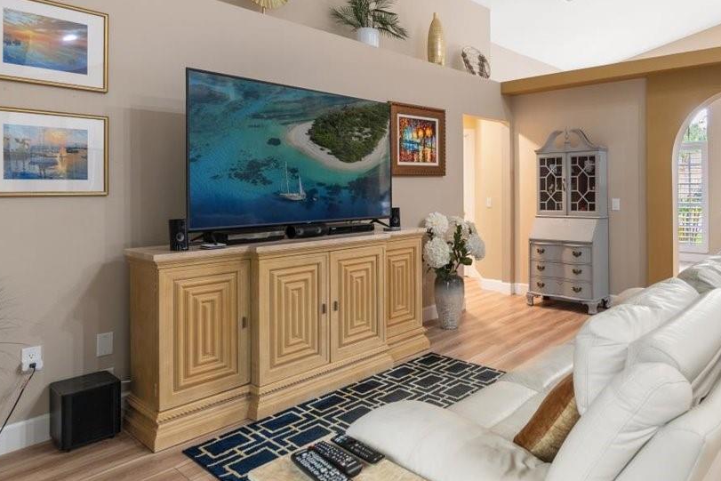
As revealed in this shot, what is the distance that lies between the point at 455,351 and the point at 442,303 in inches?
25.5

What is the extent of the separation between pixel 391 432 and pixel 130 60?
2609 mm

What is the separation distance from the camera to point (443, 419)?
150 centimetres

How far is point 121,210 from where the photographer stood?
3.14 meters

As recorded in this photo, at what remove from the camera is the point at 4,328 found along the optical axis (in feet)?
9.40

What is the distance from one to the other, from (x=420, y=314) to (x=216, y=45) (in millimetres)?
2400

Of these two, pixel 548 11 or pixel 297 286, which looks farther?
pixel 548 11

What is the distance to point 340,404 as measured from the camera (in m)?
3.12

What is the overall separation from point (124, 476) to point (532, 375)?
6.06 feet

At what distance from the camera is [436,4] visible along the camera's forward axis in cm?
500

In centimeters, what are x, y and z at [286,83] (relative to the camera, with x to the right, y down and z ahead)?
(-48, -115, 370)

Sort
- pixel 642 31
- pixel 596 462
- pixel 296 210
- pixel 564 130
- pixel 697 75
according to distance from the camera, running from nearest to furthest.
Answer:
pixel 596 462 < pixel 296 210 < pixel 697 75 < pixel 564 130 < pixel 642 31

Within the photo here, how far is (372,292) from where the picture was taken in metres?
3.60

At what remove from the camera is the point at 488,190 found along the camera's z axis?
19.5 feet

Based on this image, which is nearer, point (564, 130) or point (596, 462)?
point (596, 462)

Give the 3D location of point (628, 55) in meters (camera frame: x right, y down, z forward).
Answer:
(4.33, -2.97, 7.20)

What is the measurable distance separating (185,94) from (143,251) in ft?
3.11

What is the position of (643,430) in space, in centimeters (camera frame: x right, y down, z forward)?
(59, 39, 100)

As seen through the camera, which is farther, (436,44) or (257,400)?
(436,44)

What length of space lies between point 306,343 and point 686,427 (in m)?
2.50

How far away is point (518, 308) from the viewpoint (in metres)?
5.18

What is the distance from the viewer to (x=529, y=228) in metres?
5.65

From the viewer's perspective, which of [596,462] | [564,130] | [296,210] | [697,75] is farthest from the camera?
[564,130]
